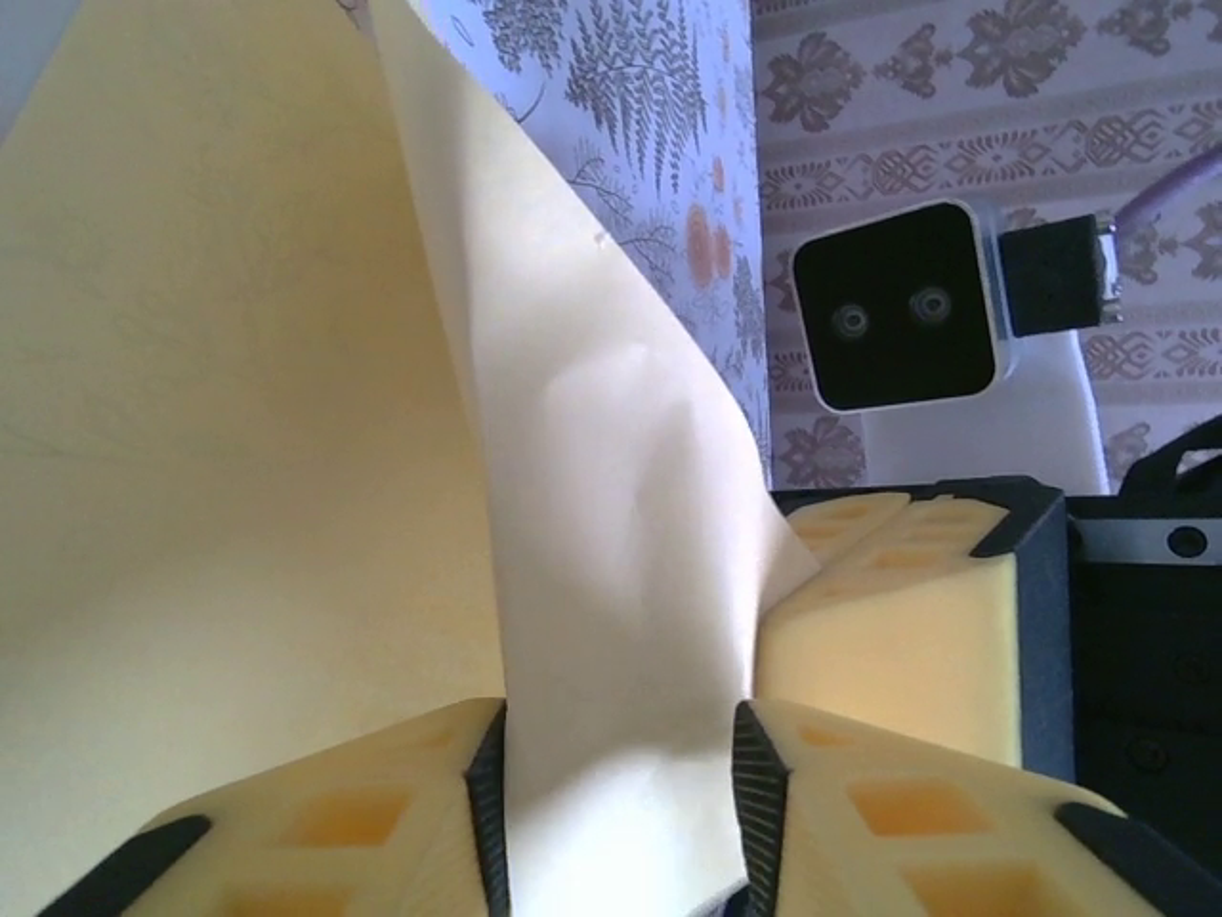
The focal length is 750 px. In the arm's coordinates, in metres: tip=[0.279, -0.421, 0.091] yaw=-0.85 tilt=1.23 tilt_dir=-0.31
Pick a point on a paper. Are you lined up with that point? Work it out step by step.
Paper: at (249, 568)
Going straight down, the gripper lands at: (631, 732)
Offset right in the image ~ 0.006 m (as if seen from straight overhead; perspective puts the point's pixel left of the landing spot)
Offset up in the image ~ 0.019 m
Image right, in the arm's axes = (cos(yaw), sin(yaw)) = (cos(-0.85), sin(-0.85)) = (0.660, -0.751)
Image up, in the arm's axes = (-sin(yaw), cos(yaw)) = (0.751, 0.660)
Move = offset right * image right + offset up * image up = 0.006 * (0.660, -0.751) + 0.019 * (0.751, 0.660) = (0.018, 0.008) m
New position = tip + move = (0.279, -0.421) + (0.018, 0.008) = (0.297, -0.413) m
Length of the move = sqrt(0.018**2 + 0.008**2) = 0.01970 m
Lined up (within 0.02 m)? 0.01970 < 0.02, so yes
